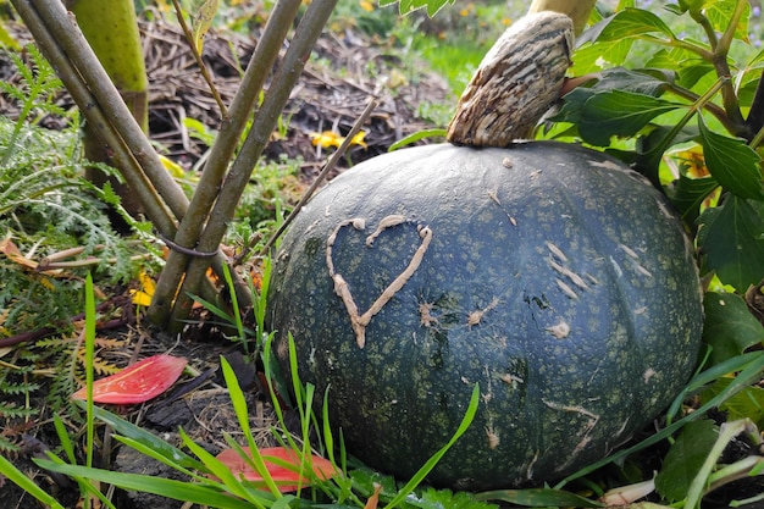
distance from camera to the twig at 321,175?
A. 30cm
B. 50cm
C. 18cm
B. 50cm
I'd like the distance from the camera to the green grass blade at 244,424.
A. 38cm
B. 17cm
A. 38cm
I'd like the distance from the camera to the kabocha squash.
A. 88cm
B. 41cm
B. 41cm
How far does the camera sit from the pumpkin stem at 515,82?
A. 236cm
B. 138cm
C. 81cm
D. 47cm
D. 47cm
